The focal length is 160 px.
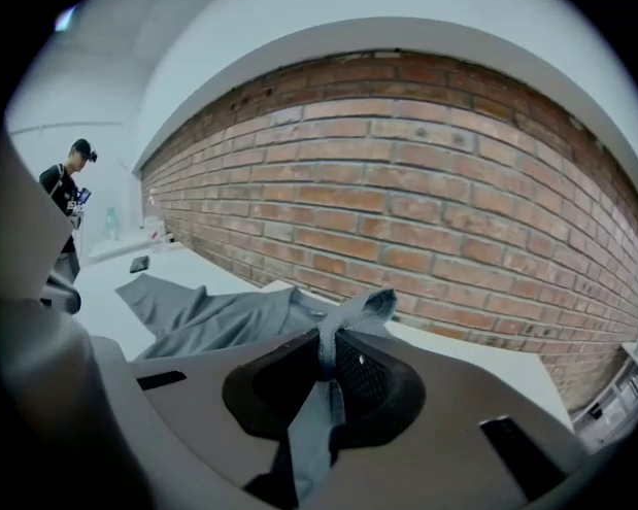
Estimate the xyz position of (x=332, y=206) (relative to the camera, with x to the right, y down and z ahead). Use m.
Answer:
(0.033, -0.121, 0.376)

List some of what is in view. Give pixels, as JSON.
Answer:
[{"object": "person", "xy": [69, 189]}]

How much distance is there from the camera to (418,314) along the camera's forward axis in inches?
13.56

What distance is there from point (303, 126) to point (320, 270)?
0.404 metres

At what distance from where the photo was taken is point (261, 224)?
0.487 metres

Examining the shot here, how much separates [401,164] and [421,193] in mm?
77

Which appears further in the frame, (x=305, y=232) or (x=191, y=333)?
(x=305, y=232)

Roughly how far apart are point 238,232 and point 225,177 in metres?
0.222

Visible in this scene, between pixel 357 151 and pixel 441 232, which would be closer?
pixel 441 232

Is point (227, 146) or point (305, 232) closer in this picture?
point (305, 232)

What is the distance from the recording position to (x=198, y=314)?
282 mm

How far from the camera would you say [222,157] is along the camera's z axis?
0.502 meters

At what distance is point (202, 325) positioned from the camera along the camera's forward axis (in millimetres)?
254

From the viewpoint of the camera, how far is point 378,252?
1.168 feet

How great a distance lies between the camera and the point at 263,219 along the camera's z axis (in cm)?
48.0

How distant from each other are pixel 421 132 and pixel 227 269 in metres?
0.811

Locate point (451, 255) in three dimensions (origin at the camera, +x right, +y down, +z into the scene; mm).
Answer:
(298, 0, 282)

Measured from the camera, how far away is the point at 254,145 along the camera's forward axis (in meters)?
0.428
